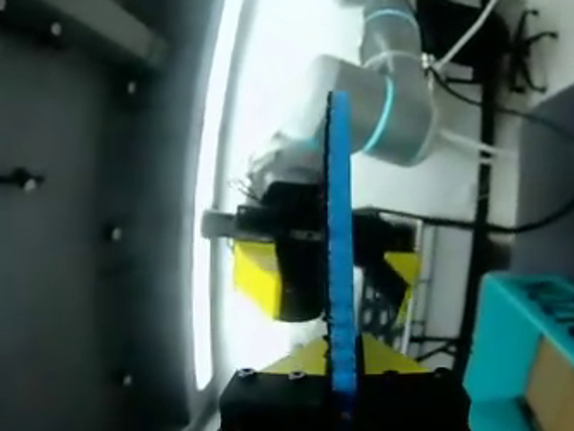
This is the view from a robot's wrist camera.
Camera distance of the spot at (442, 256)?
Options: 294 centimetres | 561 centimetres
294 centimetres
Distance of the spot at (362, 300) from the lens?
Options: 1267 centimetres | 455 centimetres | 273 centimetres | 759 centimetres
273 centimetres
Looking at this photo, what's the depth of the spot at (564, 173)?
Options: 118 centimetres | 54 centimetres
54 centimetres
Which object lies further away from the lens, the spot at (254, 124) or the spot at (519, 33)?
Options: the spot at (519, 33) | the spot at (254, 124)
the spot at (254, 124)
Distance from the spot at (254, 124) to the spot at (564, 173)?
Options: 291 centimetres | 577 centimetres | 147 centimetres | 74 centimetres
291 centimetres
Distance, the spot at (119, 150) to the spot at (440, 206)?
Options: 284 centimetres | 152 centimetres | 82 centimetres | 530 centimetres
284 centimetres
